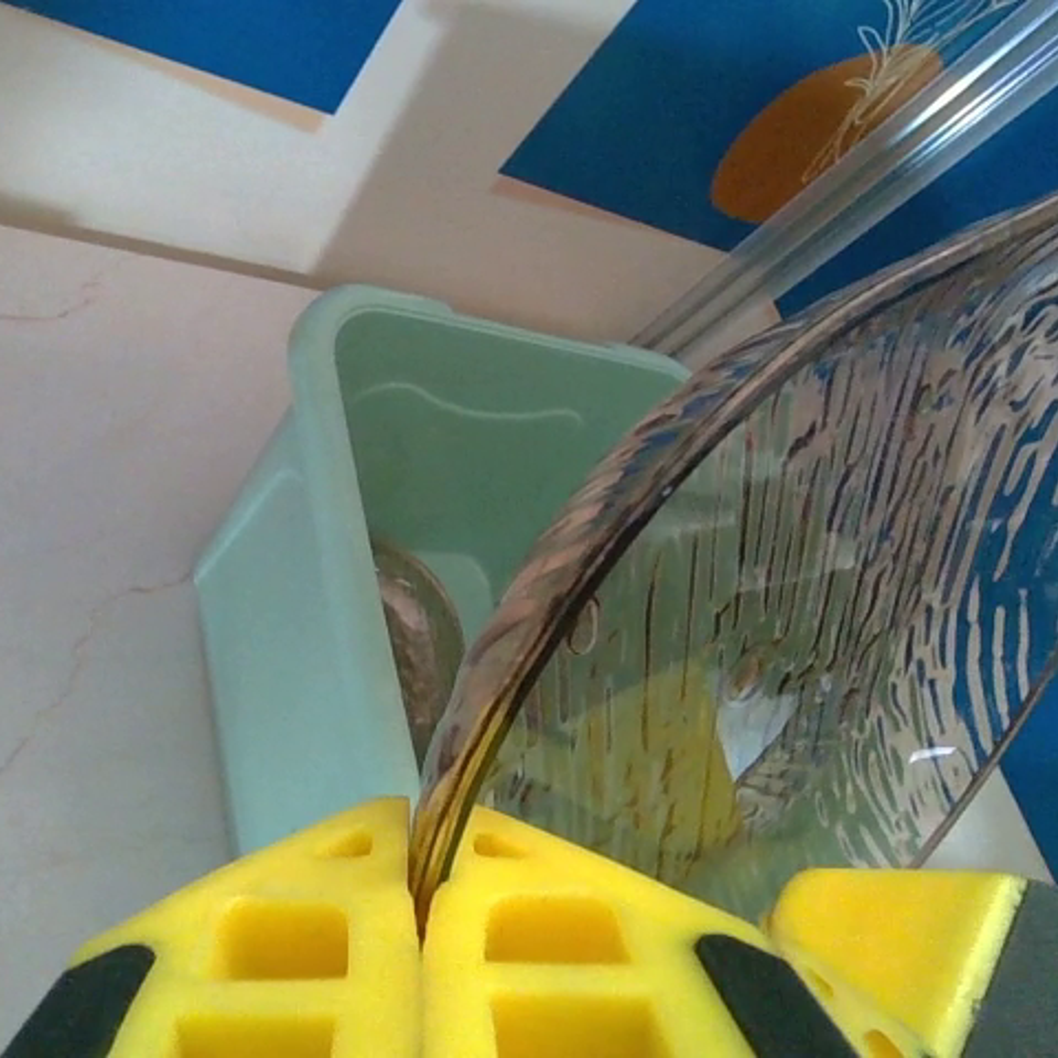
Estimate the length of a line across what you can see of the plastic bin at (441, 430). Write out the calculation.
True size ≈ 24.1 cm
Opposite edges: (223, 766), (505, 327)
Size in pixels = √((505 - 223)² + (766 - 327)²) = 522 px
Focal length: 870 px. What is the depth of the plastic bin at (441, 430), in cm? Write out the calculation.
Distance = focal length × true size / size in pixels = 870 × 24.1 / 522 = 40.2 cm
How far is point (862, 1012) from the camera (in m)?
0.136
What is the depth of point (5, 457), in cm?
43.3
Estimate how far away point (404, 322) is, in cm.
34.9
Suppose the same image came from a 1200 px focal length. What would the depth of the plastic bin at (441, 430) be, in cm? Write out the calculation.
Distance = focal length × true size / size in pixels = 1200 × 24.1 / 522 = 55.4 cm
